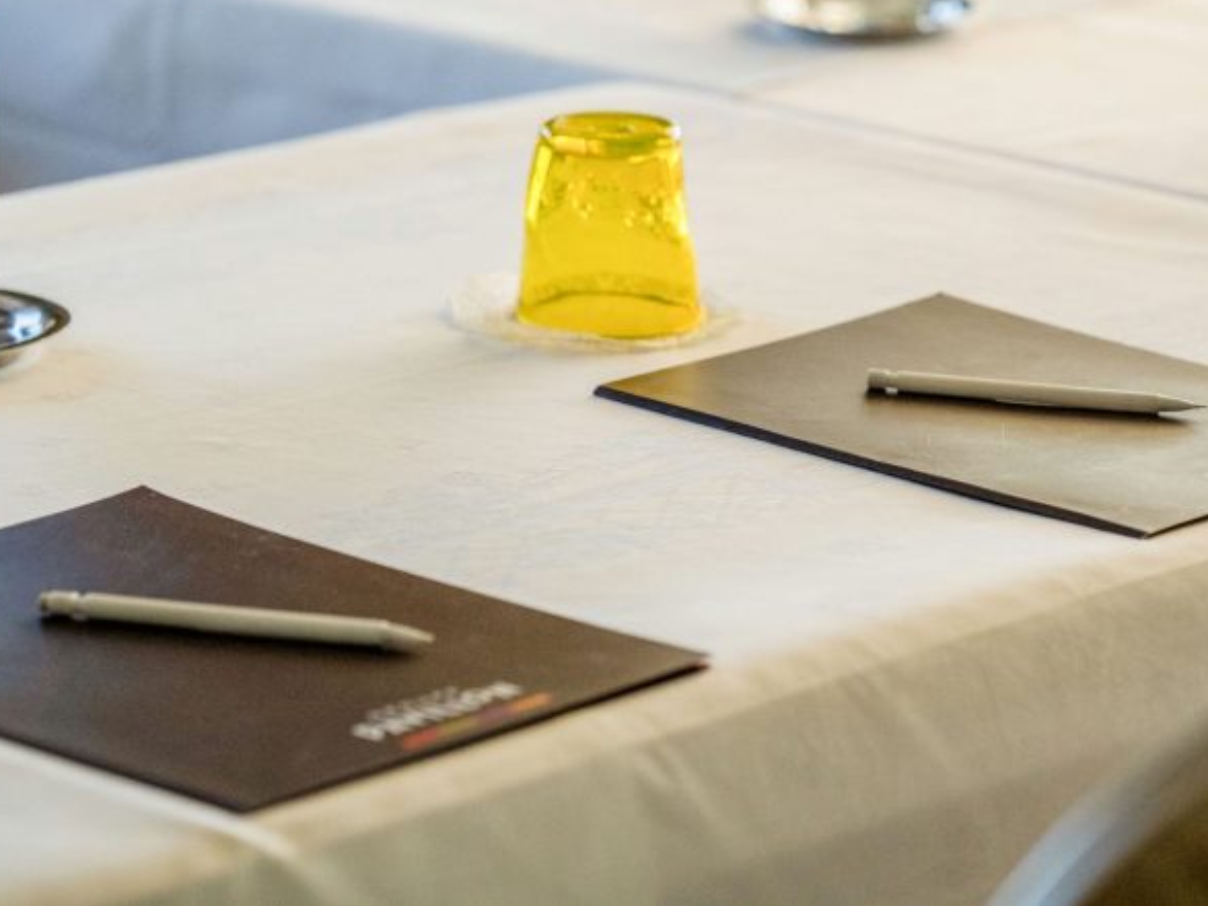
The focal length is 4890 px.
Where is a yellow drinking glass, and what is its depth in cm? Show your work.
Pixel: (608, 229)
Edges: (601, 114), (616, 338)
Size in the image = sqrt((616 - 601)^2 + (338 - 114)^2) = 225 px
Real size ≈ 9.4 cm
Distance from the camera = focal length * real size / size in the image = 4890 * 9.4 / 225 = 204.3 cm
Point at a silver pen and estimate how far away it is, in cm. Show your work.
Pixel: (235, 618)
Edges: (38, 602), (429, 639)
Size in the image = sqrt((429 - 38)^2 + (639 - 602)^2) = 393 px
Real size ≈ 13.5 cm
Distance from the camera = focal length * real size / size in the image = 4890 * 13.5 / 393 = 168.0 cm
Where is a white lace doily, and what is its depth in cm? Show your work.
Pixel: (503, 324)
Edges: (447, 309), (729, 326)
Size in the image = sqrt((729 - 447)^2 + (326 - 309)^2) = 283 px
Real size ≈ 11.9 cm
Distance from the camera = focal length * real size / size in the image = 4890 * 11.9 / 283 = 205.6 cm
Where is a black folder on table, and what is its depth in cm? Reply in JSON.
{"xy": [1027, 437], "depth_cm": 191.5}
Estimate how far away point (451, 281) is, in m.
2.112
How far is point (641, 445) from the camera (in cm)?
190.4
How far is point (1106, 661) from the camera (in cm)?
176.0
